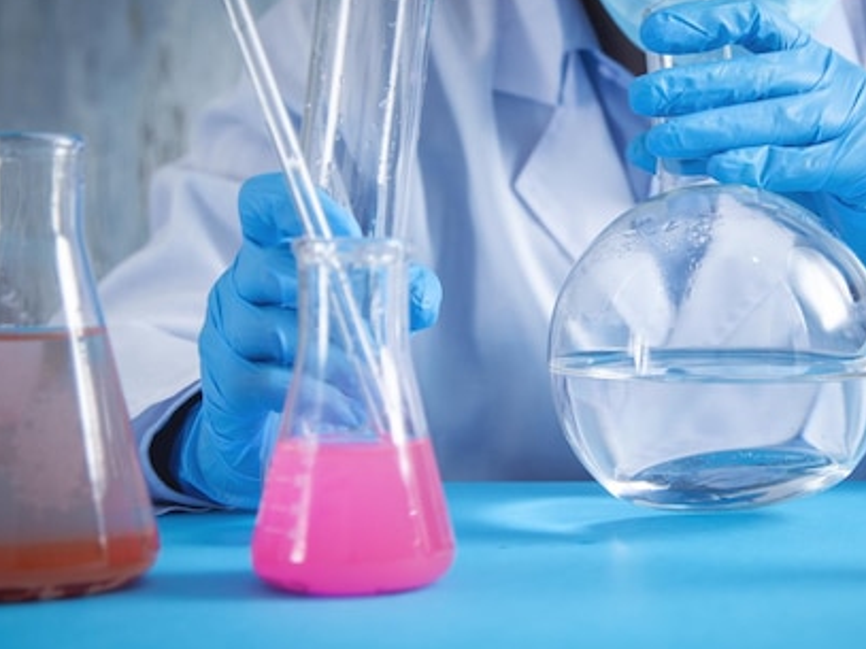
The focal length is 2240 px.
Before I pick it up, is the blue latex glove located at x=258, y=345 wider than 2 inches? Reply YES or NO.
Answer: YES
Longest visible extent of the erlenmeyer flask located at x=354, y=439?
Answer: 4.8 inches
